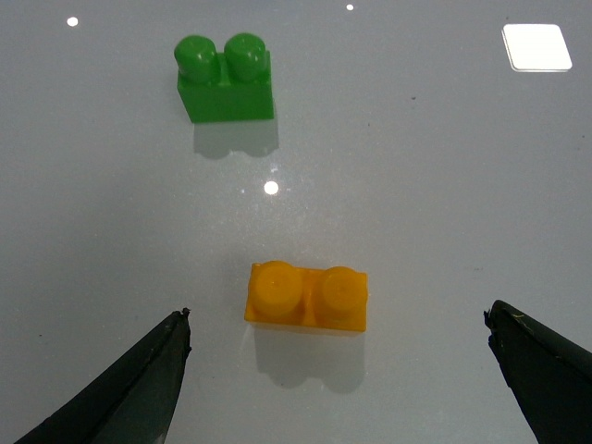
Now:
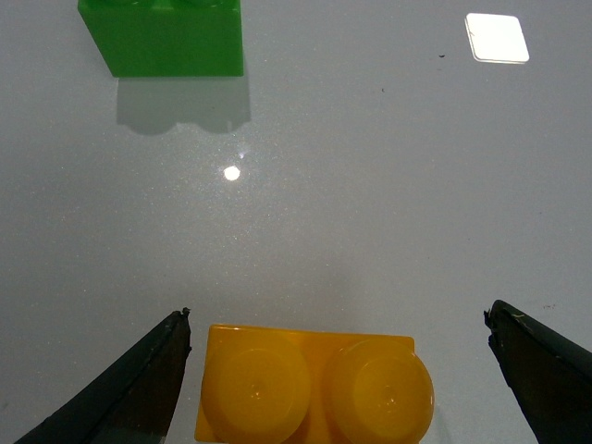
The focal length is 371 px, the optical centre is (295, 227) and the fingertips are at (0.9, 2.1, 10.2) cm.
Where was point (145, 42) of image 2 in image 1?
[213, 103]
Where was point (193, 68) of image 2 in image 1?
[242, 116]
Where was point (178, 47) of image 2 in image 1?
[232, 105]
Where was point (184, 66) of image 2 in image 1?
[236, 115]
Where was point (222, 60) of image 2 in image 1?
[260, 111]
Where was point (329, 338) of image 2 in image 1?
[315, 269]
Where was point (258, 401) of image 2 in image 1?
[275, 290]
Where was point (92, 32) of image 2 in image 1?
[183, 99]
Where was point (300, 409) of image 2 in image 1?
[297, 298]
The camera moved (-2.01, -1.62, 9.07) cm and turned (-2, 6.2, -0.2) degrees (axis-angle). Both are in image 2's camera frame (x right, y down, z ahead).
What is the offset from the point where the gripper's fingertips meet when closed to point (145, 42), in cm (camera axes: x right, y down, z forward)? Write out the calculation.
Match in image 1: (213, 103)
Lens distortion: small
With the camera's turn undone = (213, 103) rotated by (2, -6.2, 0.2) degrees = (169, 84)
Shift in y = 84 - 42 = 42 px
Pixels from centre = 84 - 227 = -143 px
Depth = (focal length · move down - pixels from centre · move ahead) / shift = (371 · (-1.62) - (-143) · 9.07) / 42 = (-601.02 - (-1297.01)) / 42 = 695.99 / 42 = 16.6 cm
Right of the camera ≈ -6.8 cm
Down from the camera ≈ -8.4 cm
Offset = (right, down, depth) - fingertips = (-6.8, -8.4, 16.6) - (0.9, 2.1, 10.2) = (-7.7, -10.5, 6.4) cm
Between the fingers? no
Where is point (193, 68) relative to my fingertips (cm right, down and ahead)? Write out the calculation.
Match in image 1: (242, 116)
Lens distortion: small
With the camera's turn undone = (242, 116) rotated by (2, -6.2, 0.2) degrees = (200, 99)
Shift in y = 99 - 68 = 31 px
Pixels from centre = 99 - 227 = -128 px
Depth = (focal length · move down - pixels from centre · move ahead) / shift = (371 · (-1.62) - (-128) · 9.07) / 31 = (-601.02 - (-1160.96)) / 31 = 559.94 / 31 = 18.1 cm
Right of the camera = (x - centre x) · depth / focal length = (193 - 295) · 18.1 / 371 = -5.0 cm
Down from the camera = (y - centre y) · depth / focal length = (68 - 227) · 18.1 / 371 = -7.8 cm
Offset = (right, down, depth) - fingertips = (-5.0, -7.8, 18.1) - (0.9, 2.1, 10.2) = (-5.9, -9.9, 7.9) cm
Between the fingers? no
